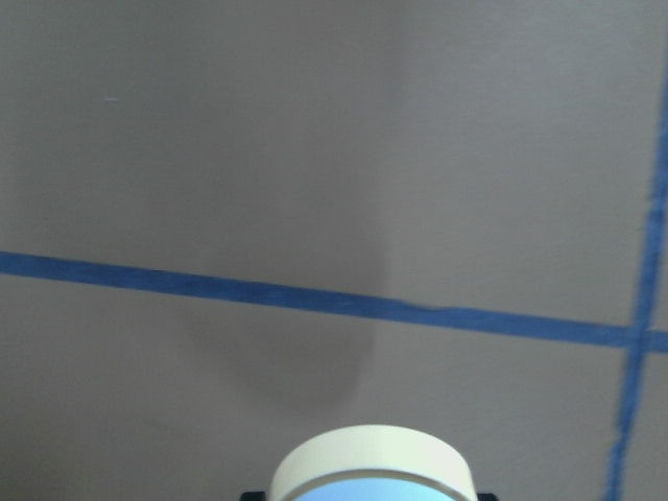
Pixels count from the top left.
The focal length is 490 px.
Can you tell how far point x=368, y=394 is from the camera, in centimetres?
22.3

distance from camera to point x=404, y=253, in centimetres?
22.3

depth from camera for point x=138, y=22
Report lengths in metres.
0.223

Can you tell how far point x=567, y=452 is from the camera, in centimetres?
22.4

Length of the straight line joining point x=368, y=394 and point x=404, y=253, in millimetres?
67

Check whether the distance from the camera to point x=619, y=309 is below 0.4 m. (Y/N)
Y

